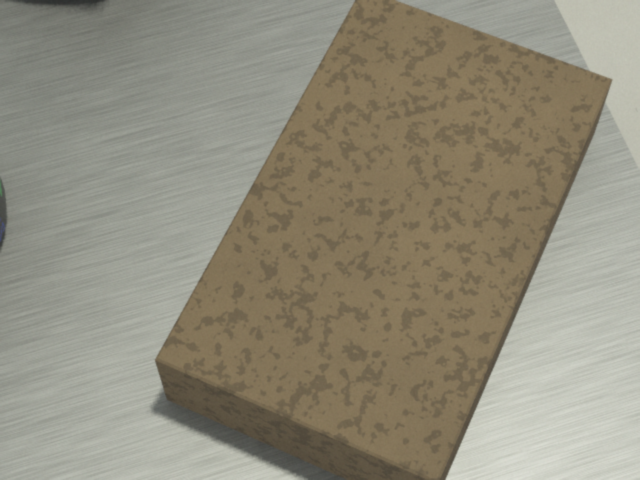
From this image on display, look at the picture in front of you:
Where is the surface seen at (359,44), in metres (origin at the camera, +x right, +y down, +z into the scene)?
(0.014, -0.069, 0.468)

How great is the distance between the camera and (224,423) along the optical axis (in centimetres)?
43.9

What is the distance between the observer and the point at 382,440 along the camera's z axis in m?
0.401

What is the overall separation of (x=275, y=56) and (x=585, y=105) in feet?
0.407

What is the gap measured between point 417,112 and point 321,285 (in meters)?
0.074

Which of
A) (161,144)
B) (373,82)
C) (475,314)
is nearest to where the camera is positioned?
(475,314)

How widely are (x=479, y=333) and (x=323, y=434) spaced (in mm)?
59

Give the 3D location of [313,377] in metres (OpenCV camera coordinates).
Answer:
(-0.002, 0.043, 0.410)

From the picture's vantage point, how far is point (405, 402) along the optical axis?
40.7 cm

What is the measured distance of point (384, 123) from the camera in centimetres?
45.3

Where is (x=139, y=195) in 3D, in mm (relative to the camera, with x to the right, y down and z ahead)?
(-66, -16, 483)

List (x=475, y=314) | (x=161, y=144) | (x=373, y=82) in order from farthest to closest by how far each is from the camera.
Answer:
(x=161, y=144)
(x=373, y=82)
(x=475, y=314)

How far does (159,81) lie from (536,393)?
185 millimetres

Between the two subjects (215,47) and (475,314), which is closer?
(475,314)

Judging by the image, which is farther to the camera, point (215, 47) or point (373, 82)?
point (215, 47)

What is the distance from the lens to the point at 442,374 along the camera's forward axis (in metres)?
0.411

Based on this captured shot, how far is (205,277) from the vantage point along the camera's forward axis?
16.79 inches

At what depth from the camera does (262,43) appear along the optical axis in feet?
1.685

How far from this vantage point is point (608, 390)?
1.467ft

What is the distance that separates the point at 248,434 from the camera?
0.438 metres

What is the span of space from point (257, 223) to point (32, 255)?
9.0 cm

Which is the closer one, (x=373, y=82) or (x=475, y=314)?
(x=475, y=314)

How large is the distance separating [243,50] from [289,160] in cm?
8.3
